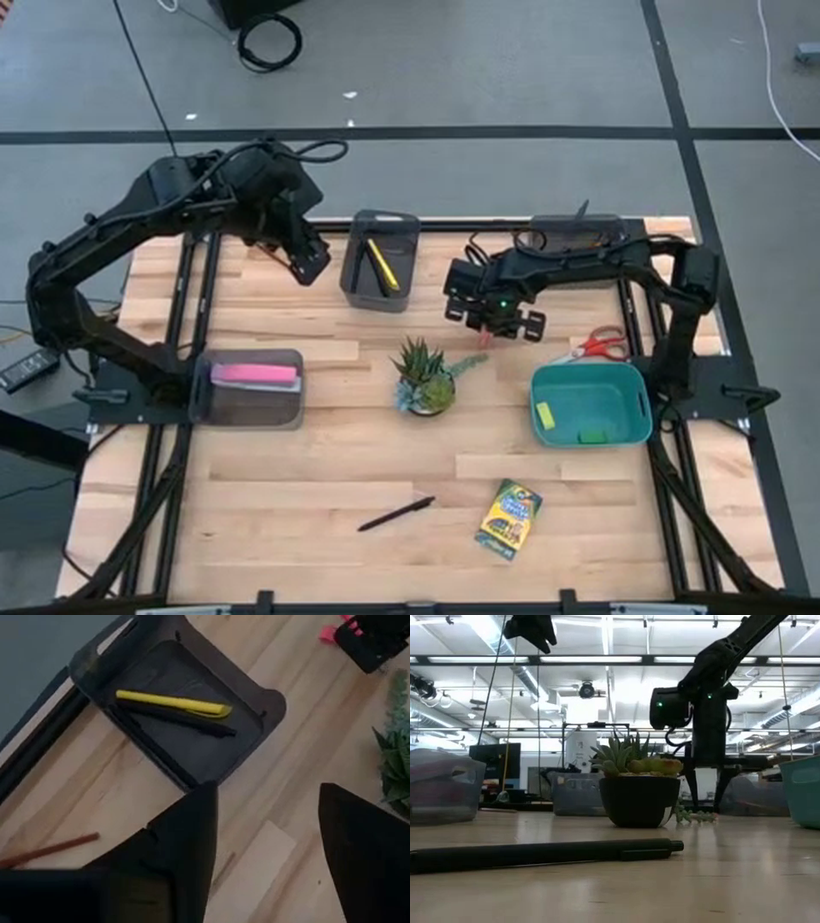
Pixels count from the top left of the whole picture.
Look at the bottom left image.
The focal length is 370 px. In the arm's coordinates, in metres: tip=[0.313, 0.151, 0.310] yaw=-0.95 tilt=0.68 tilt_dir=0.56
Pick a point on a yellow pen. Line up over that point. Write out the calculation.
Yellow pen: at (172, 702)
Where the gripper would land: (237, 849)
Gap right in the image: about -0.077 m
Gap up in the image: about 0.163 m
Image right, in the arm's axes = (cos(yaw), sin(yaw)) = (cos(-0.95), sin(-0.95)) = (0.582, -0.813)
Image up, in the arm's axes = (-sin(yaw), cos(yaw)) = (0.813, 0.582)
Move = gap right * image right + gap up * image up = -0.077 * (0.582, -0.813) + 0.163 * (0.813, 0.582) = (0.088, 0.157) m
Goal = tip + move = (0.313, 0.151) + (0.088, 0.157) = (0.401, 0.308) m
Distance to move = sqrt(0.088^2 + 0.157^2) = 0.180 m
Lined up before moving (within 0.02 m)? 0.180 >= 0.02, so no
